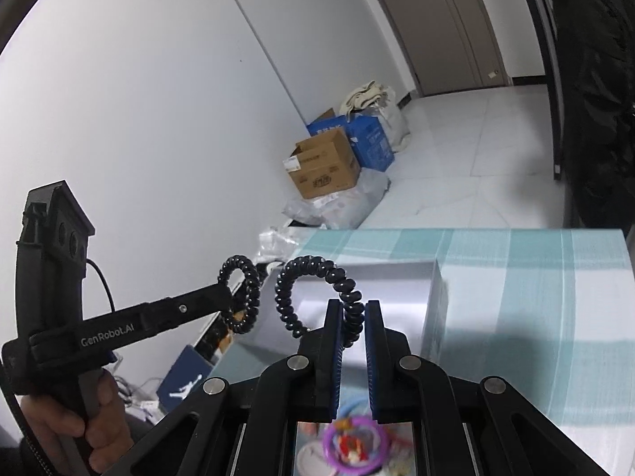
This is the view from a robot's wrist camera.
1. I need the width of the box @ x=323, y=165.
around 290mm
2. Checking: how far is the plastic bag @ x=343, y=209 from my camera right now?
around 1089mm
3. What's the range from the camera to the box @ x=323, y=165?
around 1106mm
